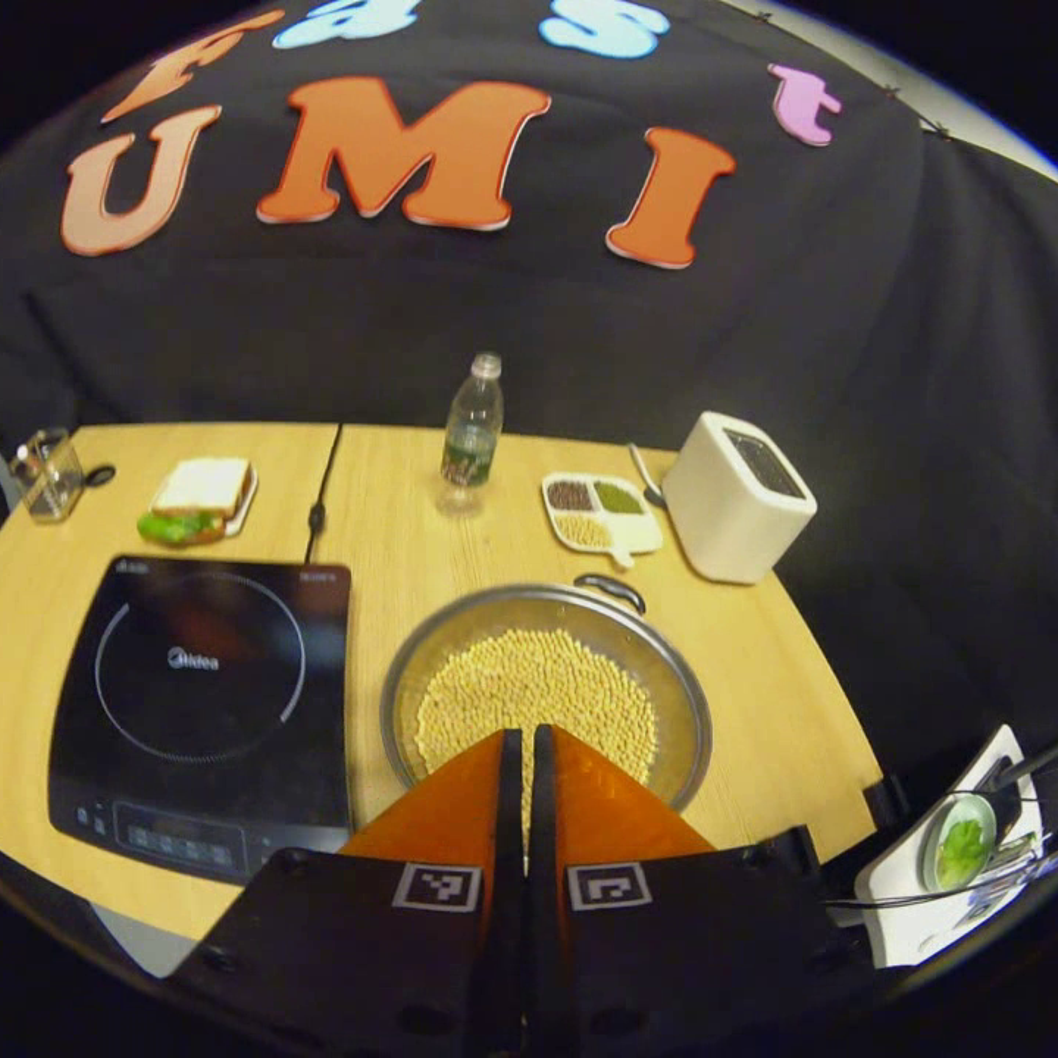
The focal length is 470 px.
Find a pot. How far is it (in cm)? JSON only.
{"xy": [545, 703], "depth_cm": 38.3}
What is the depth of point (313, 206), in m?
0.417
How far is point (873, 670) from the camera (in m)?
0.634
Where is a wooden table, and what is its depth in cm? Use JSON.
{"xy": [785, 691], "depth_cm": 46.0}
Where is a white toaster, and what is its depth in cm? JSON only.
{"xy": [739, 494], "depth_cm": 48.4}
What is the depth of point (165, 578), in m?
0.352
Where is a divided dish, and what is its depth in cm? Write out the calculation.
Location: (597, 512)
Edges: (543, 498), (662, 533)
Size in pixels = sqrt((662 - 543)^2 + (533 - 498)^2) = 124 px
True size: about 17.2 cm
Distance = focal length * true size / size in pixels = 470 * 17.2 / 124 = 65.2 cm
